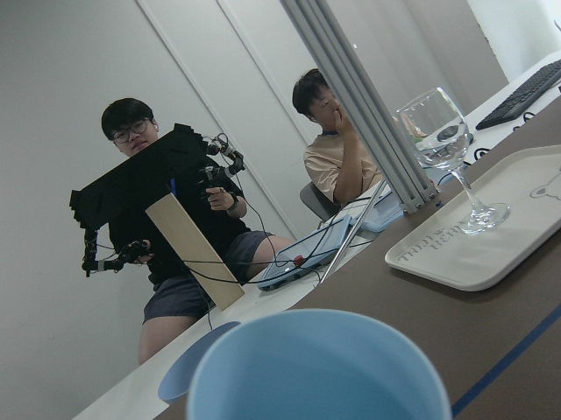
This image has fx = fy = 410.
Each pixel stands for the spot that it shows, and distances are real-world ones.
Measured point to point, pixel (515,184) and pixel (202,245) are 35.0 in apart.
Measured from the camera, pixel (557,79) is 42.1 in away.
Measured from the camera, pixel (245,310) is 45.2 in away.
